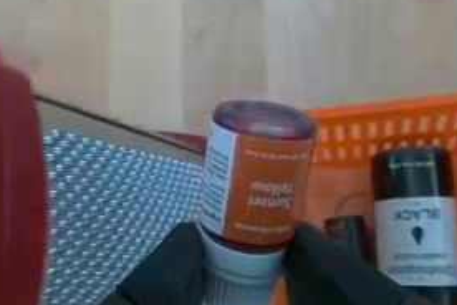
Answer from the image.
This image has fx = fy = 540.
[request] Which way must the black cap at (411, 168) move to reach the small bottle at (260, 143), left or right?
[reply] Left.
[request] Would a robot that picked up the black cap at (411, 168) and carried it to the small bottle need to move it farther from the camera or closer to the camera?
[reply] Closer.
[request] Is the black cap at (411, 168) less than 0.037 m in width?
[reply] Yep.
